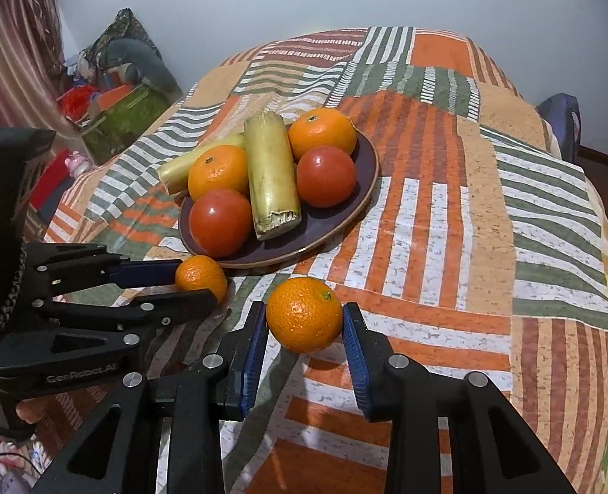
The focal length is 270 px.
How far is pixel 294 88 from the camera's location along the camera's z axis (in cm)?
38.8

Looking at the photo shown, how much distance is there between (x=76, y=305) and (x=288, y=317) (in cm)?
10.2

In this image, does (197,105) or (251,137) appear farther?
(197,105)

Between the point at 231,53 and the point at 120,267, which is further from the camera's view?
the point at 231,53

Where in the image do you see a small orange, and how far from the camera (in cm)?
(200, 277), 15.9 cm

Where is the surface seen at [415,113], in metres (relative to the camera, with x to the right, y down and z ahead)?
(0.142, -0.171, 0.293)

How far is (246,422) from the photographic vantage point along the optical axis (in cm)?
11.7

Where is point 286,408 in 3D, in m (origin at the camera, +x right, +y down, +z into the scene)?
(-0.009, 0.082, 0.119)

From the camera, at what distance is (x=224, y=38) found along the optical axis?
3.349 feet

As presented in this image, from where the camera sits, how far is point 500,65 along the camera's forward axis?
77.3cm

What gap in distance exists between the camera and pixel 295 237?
0.643ft

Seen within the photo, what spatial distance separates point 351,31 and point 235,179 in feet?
1.66

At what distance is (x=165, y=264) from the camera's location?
0.547 ft

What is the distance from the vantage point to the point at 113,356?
0.08 m

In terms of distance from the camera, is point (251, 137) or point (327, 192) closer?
point (327, 192)

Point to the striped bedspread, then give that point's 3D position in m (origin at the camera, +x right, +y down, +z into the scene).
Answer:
(462,218), at (0.114, -0.021, 0.170)

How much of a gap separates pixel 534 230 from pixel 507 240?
0.108 ft

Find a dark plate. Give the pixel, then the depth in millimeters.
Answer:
[353, 214], 180 millimeters

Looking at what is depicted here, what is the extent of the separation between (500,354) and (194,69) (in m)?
1.68

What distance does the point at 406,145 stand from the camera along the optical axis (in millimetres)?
236
